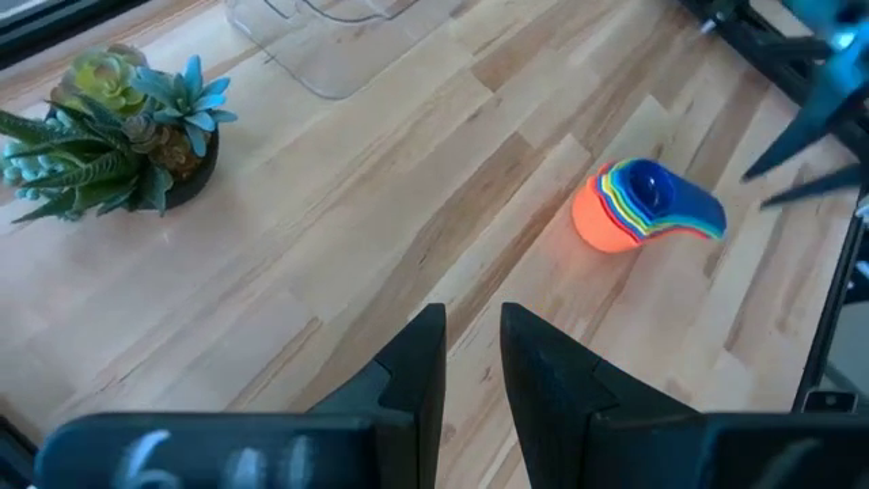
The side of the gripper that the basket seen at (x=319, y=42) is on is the left.
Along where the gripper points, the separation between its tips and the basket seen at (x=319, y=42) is 37.8 centimetres.
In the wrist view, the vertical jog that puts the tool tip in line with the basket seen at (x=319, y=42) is 9.9 centimetres up.
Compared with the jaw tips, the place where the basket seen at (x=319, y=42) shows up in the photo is higher.
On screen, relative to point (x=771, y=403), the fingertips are higher.
